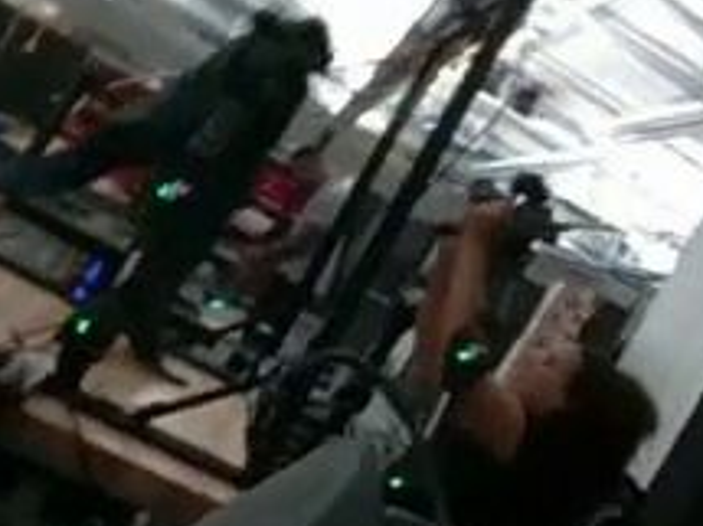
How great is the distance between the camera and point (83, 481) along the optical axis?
69.70 inches

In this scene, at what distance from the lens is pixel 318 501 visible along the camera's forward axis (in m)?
0.088

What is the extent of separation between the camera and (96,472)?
5.830 ft

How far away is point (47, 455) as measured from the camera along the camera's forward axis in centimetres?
177.1

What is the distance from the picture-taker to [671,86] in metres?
5.126

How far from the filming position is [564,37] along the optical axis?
203.70 inches

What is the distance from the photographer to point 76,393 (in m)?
1.964
